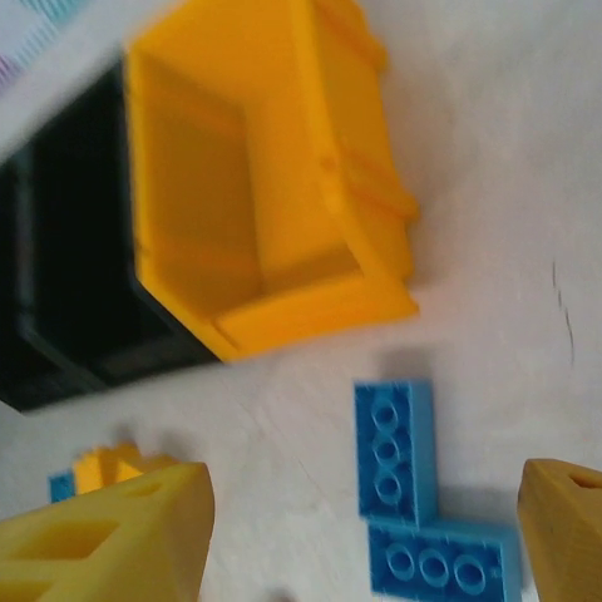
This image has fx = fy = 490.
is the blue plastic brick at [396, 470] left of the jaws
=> no
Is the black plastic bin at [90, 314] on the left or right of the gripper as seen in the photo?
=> left
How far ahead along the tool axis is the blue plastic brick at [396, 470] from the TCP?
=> roughly 9.9 cm
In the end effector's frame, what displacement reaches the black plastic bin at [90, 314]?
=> left by 18.1 cm / down by 8.0 cm / forward by 22.3 cm
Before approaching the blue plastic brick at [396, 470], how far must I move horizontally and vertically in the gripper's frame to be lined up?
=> right by 1.6 cm / down by 9.5 cm
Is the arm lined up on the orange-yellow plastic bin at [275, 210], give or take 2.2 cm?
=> no
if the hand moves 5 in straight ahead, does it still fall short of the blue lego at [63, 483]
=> yes
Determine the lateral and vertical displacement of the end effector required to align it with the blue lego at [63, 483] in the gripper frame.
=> left by 23.0 cm / down by 22.0 cm
